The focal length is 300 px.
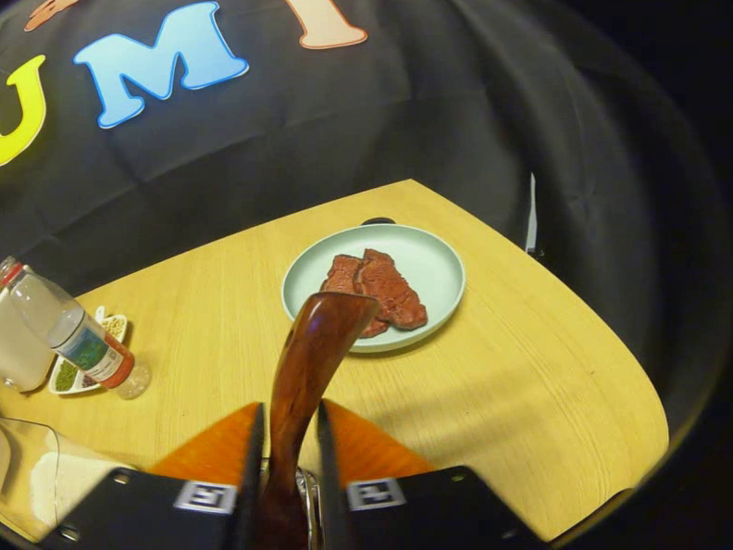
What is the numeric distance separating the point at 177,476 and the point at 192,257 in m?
0.501

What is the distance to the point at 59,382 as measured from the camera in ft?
0.769

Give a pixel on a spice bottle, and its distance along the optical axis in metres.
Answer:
[82,345], 0.181 metres

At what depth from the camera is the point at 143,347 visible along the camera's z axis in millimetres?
305

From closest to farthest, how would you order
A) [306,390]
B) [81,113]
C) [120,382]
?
[306,390] → [120,382] → [81,113]

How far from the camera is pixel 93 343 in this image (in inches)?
7.55

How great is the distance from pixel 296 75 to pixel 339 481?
2.312ft

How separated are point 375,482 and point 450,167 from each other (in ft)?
2.392

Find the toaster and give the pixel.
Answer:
[4, 351]

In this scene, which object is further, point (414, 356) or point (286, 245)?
point (286, 245)

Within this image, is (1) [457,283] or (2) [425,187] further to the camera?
(2) [425,187]

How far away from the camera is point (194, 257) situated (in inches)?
18.55

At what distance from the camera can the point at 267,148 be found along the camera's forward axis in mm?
559

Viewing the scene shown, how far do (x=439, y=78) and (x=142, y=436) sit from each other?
0.894 metres

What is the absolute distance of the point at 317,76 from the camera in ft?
1.662

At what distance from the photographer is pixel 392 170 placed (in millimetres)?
693

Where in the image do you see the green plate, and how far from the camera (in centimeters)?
(434, 268), 32.1 centimeters

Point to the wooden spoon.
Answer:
[304,378]

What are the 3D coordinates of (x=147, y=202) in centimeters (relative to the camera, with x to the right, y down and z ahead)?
(-46.5, -19.0, 50.7)

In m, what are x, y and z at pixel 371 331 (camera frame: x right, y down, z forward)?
(0.006, 0.057, 0.270)

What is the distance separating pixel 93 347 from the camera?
192 mm
